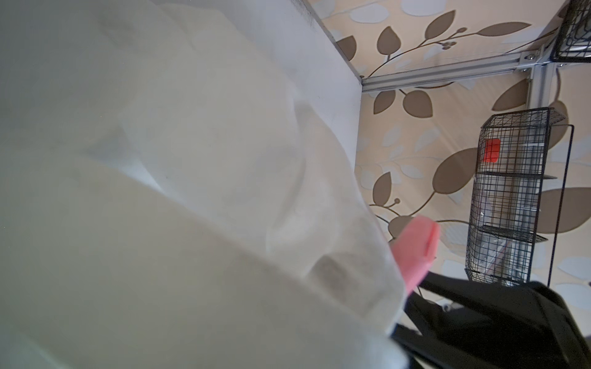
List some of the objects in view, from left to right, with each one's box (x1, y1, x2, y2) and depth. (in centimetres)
1. aluminum profile frame: [362, 43, 564, 109], 46.5 cm
2. black wire basket: [466, 108, 565, 285], 48.7 cm
3. red plastic object: [483, 139, 501, 163], 43.1 cm

